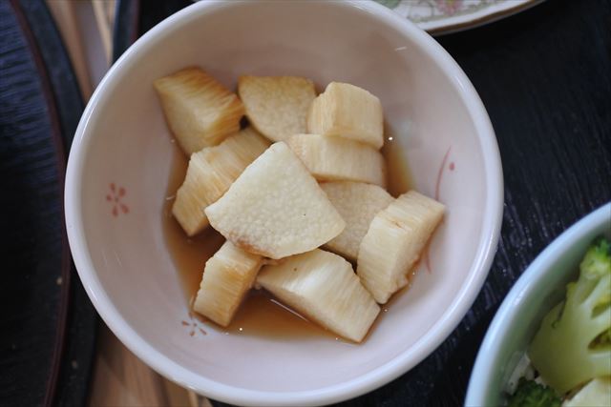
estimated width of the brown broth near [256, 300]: 7.0cm
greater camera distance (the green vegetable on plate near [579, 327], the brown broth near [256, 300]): the brown broth
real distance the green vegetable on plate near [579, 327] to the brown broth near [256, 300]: 9.0cm
